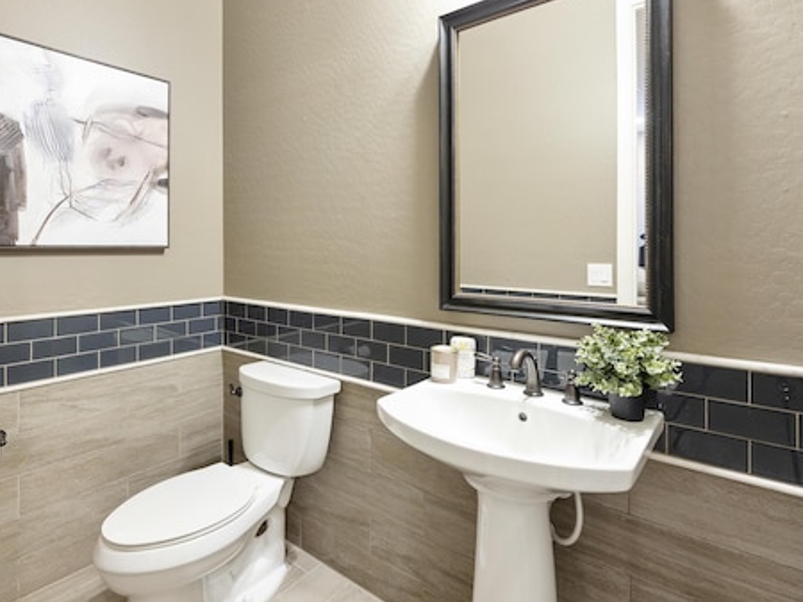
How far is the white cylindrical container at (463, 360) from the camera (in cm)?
134.0
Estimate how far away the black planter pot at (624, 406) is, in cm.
102.1
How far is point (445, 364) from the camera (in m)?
1.334
